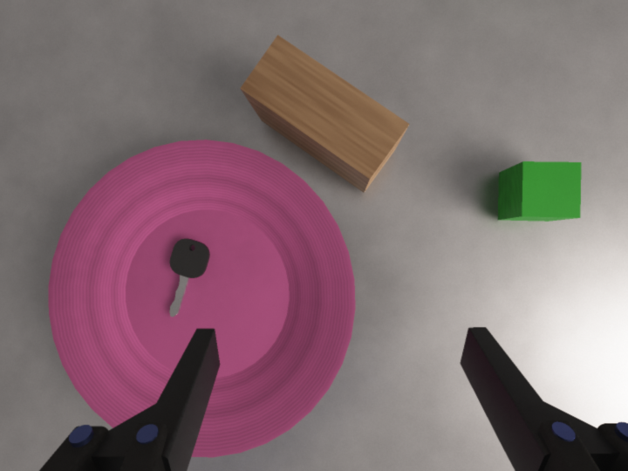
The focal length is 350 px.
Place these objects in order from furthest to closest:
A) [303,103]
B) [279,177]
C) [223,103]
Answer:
[223,103] > [279,177] > [303,103]

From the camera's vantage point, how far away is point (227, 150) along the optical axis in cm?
21.5

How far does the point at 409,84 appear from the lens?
225mm

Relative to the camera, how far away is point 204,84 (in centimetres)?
23.6

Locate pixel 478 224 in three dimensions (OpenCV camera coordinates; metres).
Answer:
(0.102, -0.007, 0.220)

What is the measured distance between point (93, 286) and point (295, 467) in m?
0.17

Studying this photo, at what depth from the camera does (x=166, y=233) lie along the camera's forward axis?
0.761 ft

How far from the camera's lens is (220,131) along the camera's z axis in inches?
9.24

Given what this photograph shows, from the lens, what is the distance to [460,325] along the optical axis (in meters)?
0.22

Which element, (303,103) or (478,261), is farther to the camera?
(478,261)

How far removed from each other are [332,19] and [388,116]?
0.10m

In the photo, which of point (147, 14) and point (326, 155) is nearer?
point (326, 155)

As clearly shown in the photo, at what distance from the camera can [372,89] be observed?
8.95 inches

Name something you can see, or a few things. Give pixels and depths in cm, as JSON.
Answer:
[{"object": "key", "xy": [187, 267], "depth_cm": 22.7}, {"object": "plate", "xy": [242, 292], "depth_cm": 22.7}, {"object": "cube", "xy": [540, 191], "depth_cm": 18.9}, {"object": "block", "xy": [323, 113], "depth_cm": 18.0}]

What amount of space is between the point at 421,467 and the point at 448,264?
127mm

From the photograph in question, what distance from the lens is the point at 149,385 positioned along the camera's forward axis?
22.5 centimetres

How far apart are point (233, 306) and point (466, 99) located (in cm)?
19.7

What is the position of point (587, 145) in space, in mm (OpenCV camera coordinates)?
(167, -55, 216)
